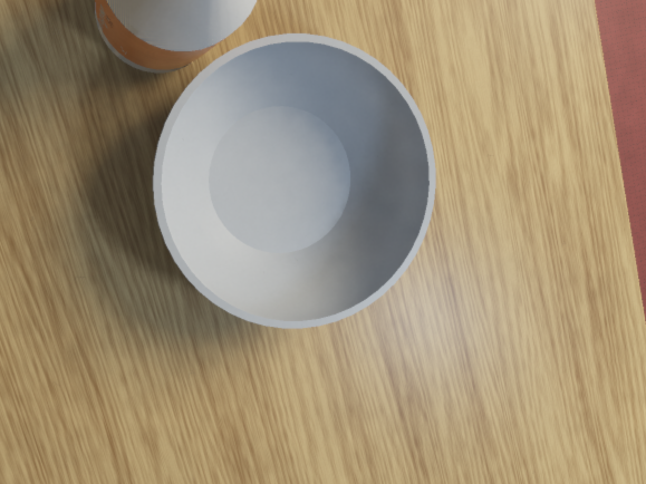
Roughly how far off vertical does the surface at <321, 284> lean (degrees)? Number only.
42

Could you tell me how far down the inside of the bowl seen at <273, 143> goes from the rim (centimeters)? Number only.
3.6

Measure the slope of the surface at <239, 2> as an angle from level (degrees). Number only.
63

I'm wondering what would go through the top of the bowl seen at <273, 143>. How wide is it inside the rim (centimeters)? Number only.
12.2

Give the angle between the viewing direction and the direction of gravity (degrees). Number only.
20

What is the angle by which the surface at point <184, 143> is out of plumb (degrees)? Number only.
44

